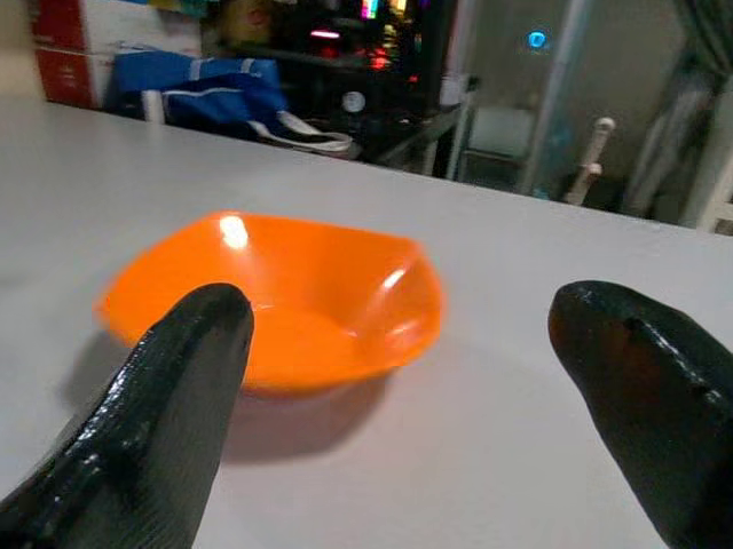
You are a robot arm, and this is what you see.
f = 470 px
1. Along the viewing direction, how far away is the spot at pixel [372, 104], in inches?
Its depth is about 41.2 inches.
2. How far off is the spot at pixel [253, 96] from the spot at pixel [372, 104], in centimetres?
Approximately 29.3 centimetres.
